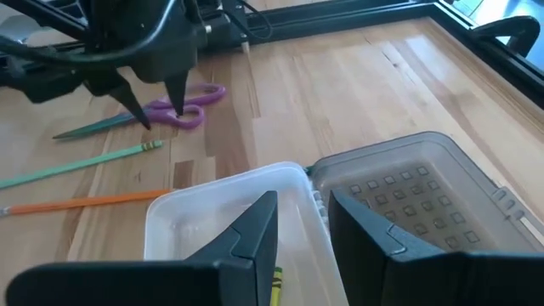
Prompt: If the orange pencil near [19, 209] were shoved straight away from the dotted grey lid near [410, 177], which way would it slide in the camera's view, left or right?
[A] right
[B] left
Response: [B] left

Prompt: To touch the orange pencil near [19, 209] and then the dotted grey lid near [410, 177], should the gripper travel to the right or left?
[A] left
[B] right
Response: [B] right

